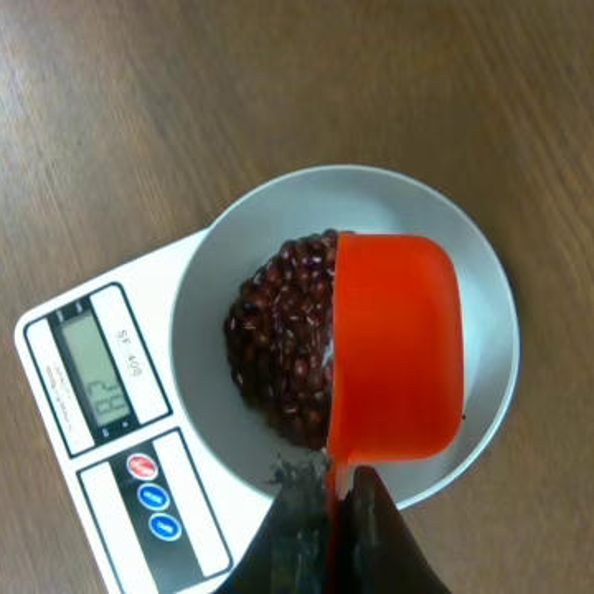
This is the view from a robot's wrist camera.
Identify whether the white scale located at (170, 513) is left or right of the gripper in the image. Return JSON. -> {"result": "left"}
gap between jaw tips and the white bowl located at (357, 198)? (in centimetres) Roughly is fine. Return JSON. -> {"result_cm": 13}
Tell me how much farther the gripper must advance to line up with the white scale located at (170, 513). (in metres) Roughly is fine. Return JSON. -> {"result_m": 0.11}
